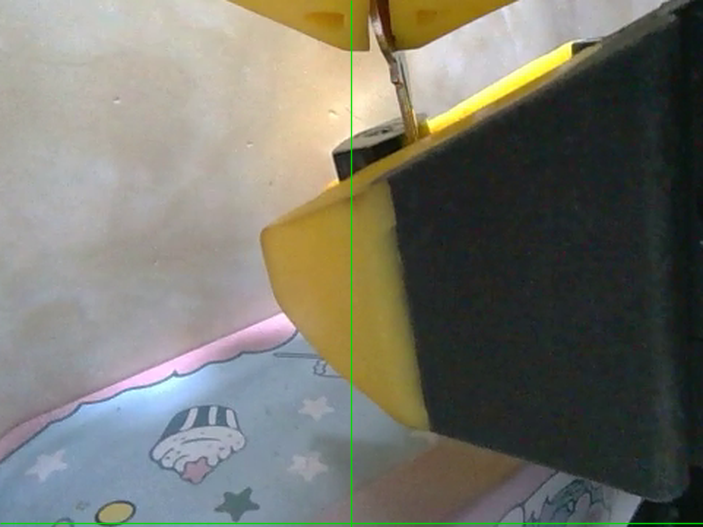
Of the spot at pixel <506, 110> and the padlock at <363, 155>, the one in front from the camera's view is the spot at pixel <506, 110>.
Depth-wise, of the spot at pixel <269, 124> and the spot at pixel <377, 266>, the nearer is the spot at pixel <377, 266>.
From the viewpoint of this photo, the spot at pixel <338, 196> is 8 cm away.
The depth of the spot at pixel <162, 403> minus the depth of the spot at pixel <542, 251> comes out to 6 cm.
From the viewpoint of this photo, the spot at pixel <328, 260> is 8 cm away.
